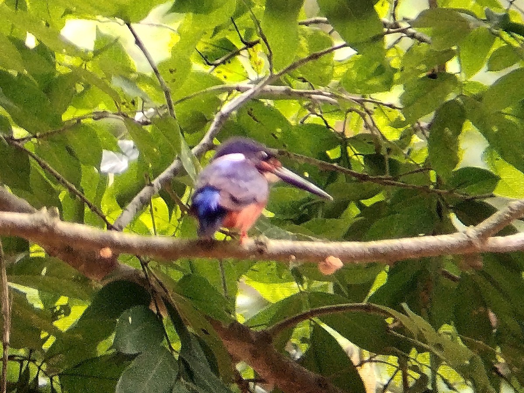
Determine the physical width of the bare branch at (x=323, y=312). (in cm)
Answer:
0.6 cm
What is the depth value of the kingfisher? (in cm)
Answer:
44.3 cm
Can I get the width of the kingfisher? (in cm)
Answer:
5.9 cm
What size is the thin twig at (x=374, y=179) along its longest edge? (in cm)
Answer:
16.9 cm
